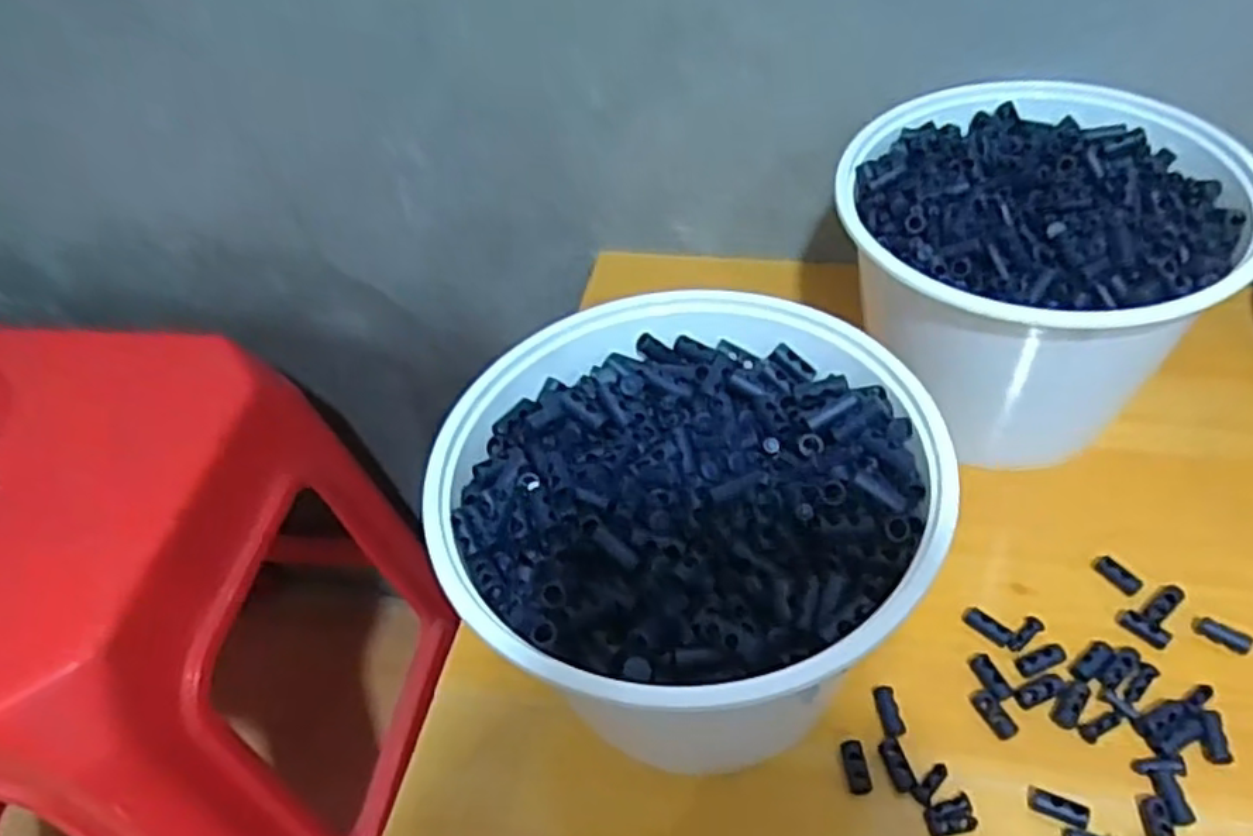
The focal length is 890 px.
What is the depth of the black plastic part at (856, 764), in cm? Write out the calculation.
Endpoints: (848, 739), (862, 795)
Actual size ≈ 2.2 cm
Size in pixels = sqrt((862 - 848)^2 + (795 - 739)^2) = 58 px
Depth = focal length * actual size / size in pixels = 890 * 2.2 / 58 = 33.8 cm
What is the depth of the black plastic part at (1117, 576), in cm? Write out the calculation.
Endpoints: (1095, 558), (1139, 592)
Actual size ≈ 2.3 cm
Size in pixels = sqrt((1139 - 1095)^2 + (592 - 558)^2) = 56 px
Depth = focal length * actual size / size in pixels = 890 * 2.3 / 56 = 36.6 cm
